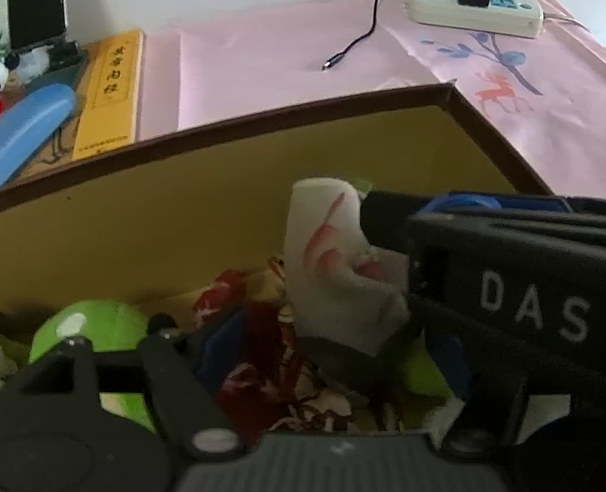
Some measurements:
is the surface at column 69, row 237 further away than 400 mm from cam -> no
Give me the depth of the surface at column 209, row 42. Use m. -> 0.432 m
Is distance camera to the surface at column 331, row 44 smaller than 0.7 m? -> yes
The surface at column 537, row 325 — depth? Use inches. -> 2.1 in
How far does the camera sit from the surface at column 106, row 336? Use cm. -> 15.6 cm
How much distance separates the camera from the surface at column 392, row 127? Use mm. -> 196 mm
